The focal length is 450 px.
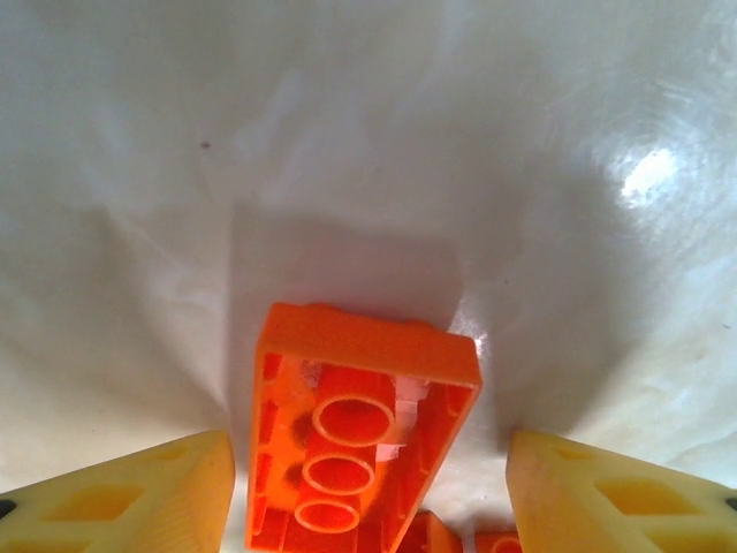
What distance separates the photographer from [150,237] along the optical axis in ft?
0.23

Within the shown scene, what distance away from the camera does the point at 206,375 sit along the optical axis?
8.7 centimetres

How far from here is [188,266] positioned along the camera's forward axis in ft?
0.23

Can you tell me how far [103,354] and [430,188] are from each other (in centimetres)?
6.8

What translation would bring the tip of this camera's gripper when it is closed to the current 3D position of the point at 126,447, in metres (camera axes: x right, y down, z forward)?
(-0.057, 0.003, 0.010)

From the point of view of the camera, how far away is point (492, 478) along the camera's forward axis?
0.337ft

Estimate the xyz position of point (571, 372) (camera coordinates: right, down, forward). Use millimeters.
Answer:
(36, 16, 81)

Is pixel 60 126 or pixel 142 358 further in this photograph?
pixel 142 358

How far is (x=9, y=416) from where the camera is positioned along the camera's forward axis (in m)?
0.10

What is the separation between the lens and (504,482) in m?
0.10

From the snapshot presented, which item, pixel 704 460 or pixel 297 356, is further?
pixel 704 460

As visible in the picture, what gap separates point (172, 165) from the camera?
0.202 feet

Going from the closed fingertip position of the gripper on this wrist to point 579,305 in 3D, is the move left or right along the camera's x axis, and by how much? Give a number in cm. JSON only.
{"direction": "right", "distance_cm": 3.3}

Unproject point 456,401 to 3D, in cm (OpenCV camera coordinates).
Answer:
(1.3, 1.8, 6.8)

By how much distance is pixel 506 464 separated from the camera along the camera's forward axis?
0.325ft

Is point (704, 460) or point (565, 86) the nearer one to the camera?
point (565, 86)

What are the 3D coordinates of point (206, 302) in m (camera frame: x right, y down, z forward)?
(-0.027, 0.004, 0.076)

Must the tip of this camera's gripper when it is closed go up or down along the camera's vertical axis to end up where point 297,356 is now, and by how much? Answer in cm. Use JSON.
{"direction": "up", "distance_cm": 2.5}

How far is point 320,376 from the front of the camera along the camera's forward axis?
0.07 m

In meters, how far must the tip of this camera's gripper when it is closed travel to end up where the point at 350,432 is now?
0.02

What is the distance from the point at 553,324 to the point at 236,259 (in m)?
0.05

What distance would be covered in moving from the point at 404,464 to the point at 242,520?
6.0cm

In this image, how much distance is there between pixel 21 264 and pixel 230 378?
40 mm

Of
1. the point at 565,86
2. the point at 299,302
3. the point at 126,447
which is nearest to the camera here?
the point at 565,86

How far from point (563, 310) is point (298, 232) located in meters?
0.04

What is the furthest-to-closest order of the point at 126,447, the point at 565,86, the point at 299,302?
the point at 126,447
the point at 299,302
the point at 565,86

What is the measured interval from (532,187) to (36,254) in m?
0.08
